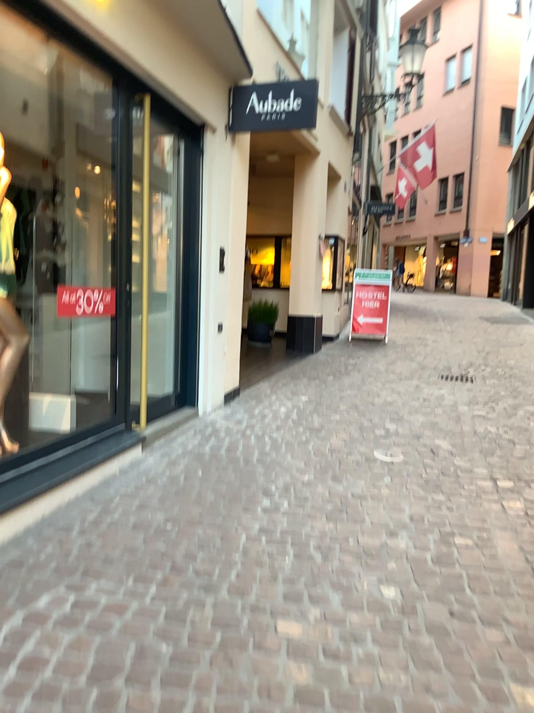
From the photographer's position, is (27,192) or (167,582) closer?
(167,582)

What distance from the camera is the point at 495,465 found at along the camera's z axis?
155 inches

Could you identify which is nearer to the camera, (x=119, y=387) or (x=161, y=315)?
(x=119, y=387)

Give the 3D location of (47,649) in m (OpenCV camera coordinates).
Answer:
(-0.70, 0.96, 1.88)

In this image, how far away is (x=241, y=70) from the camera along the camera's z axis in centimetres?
468

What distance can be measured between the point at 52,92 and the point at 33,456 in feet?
7.21

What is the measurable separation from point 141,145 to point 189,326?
1.51m

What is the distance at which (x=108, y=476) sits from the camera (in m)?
3.29

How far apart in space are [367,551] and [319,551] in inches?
8.5

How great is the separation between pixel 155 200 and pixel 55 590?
104 inches

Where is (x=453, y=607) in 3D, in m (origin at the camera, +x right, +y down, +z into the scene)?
(0.72, 1.00, 2.27)

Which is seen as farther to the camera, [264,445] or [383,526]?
[264,445]

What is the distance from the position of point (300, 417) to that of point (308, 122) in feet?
8.06

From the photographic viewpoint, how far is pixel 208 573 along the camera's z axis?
2.39 metres

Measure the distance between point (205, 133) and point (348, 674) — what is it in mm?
4105

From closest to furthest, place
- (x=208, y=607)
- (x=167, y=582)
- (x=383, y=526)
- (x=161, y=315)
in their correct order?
(x=208, y=607) → (x=167, y=582) → (x=383, y=526) → (x=161, y=315)

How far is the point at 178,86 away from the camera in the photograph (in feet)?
12.8

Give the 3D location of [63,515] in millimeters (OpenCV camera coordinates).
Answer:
(-957, 789, 2787)

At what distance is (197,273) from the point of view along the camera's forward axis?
4.78 m

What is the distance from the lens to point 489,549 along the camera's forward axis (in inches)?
109

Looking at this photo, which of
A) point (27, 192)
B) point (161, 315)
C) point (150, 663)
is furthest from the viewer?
point (161, 315)

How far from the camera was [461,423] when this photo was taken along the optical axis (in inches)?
190

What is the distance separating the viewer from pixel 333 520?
2932 millimetres
